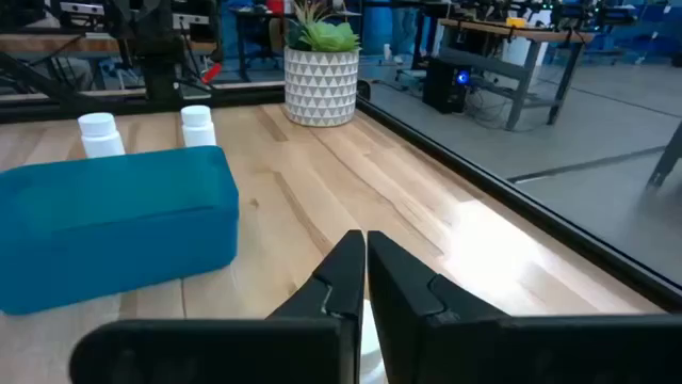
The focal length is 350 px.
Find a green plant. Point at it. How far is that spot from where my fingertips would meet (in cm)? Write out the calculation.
Where the fingertips would meet: pixel (373, 248), depth ≈ 10.9 cm
Green plant: pixel (313, 35), depth ≈ 56.4 cm
Forward = object depth - fingertip depth = 56.4 - 10.9 = 45.5 cm
Right of the fingertips ≈ -5.3 cm
Down from the fingertips ≈ -26.9 cm
Total distance = sqrt(forward^2 + right^2 + down^2) = sqrt(45.5^2 + (-5.3)^2 + (-26.9)^2) = 53.1 cm
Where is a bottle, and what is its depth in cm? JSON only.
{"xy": [100, 137], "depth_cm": 40.8}
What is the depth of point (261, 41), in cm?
455.8
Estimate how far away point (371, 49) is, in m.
5.271
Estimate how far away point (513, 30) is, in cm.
301.9
